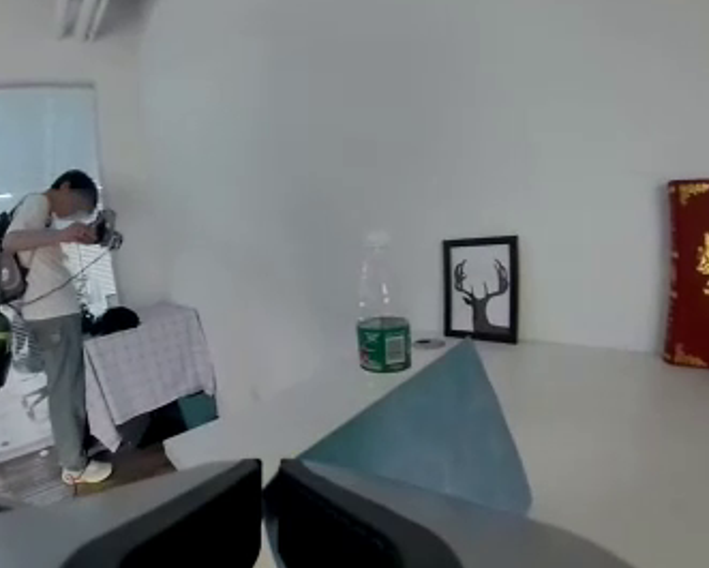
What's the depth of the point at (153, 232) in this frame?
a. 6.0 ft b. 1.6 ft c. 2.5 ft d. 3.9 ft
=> a. 6.0 ft
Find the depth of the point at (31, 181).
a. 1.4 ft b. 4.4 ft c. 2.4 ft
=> b. 4.4 ft
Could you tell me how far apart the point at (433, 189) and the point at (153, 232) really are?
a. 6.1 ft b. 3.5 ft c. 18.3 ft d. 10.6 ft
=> a. 6.1 ft
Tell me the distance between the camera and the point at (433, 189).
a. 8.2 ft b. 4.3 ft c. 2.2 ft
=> c. 2.2 ft
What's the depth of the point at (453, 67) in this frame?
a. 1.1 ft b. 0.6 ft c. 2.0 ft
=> c. 2.0 ft
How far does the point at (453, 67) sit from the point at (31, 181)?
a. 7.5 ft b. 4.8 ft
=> a. 7.5 ft
